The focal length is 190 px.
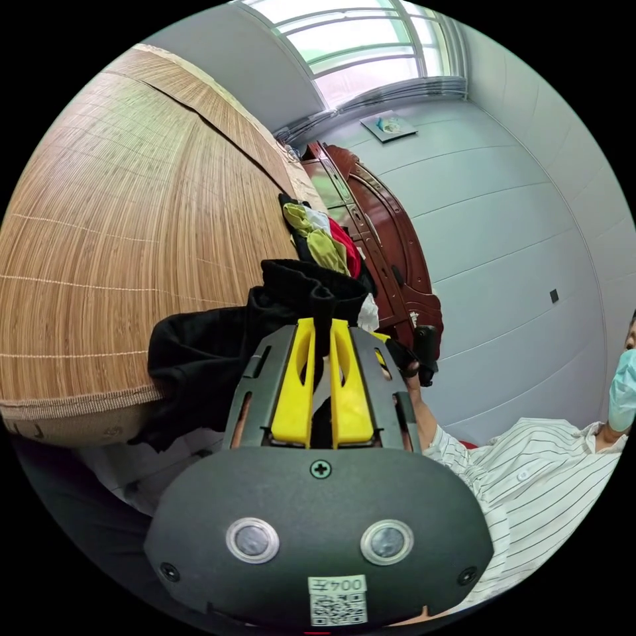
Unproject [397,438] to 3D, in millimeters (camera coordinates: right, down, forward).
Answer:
(29, 43, 59)

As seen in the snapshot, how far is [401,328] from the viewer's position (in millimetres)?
1283

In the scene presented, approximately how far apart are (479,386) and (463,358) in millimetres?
339

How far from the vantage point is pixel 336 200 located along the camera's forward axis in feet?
4.523

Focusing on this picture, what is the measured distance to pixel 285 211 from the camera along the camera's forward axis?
632 mm

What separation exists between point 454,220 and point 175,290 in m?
1.956

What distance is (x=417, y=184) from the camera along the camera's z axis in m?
1.358

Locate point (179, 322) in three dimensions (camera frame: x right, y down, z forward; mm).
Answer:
(-153, -2, 170)

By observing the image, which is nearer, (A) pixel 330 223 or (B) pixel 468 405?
(A) pixel 330 223

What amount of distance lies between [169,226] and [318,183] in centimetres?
167.4

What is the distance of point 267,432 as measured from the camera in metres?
0.062

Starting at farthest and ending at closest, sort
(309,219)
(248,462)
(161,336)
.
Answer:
(309,219) > (161,336) > (248,462)

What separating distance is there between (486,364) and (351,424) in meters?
1.906

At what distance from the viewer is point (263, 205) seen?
0.536 meters

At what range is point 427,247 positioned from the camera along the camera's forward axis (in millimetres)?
1379

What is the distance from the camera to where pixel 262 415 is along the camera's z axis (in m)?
0.066

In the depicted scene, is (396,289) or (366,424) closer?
(366,424)

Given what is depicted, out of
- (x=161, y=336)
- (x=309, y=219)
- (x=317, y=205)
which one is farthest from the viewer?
(x=317, y=205)

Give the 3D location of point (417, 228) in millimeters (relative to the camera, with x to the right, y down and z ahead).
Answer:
(862, -839, 1396)

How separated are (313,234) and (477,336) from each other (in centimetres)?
156.9

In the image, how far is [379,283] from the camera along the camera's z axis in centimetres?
128.1

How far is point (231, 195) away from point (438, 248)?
5.268 ft

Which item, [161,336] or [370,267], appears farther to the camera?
[370,267]
